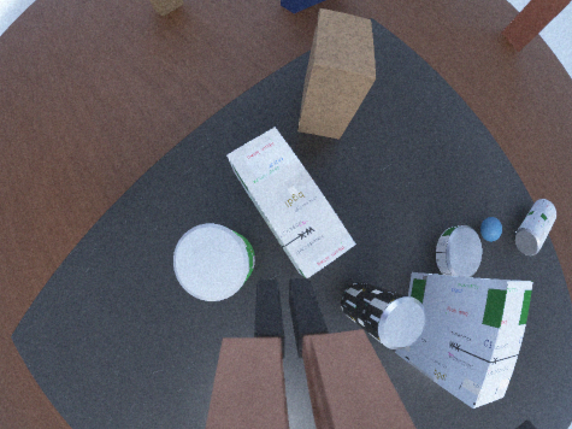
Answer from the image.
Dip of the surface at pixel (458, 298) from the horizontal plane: 90°
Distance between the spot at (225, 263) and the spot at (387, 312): 6.0in
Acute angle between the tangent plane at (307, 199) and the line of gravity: 90°
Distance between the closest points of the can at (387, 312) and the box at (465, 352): 2.2in
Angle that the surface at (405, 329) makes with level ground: 0°
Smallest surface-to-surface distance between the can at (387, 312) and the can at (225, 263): 5.0in
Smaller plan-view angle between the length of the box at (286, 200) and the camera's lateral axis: 57°
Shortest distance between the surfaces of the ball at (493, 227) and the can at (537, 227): 2.8in
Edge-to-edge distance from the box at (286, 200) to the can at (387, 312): 2.2in
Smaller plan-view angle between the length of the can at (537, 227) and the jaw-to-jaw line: 28°
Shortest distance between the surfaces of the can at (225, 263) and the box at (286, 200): 1.3in
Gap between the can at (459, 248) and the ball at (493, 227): 1.0in
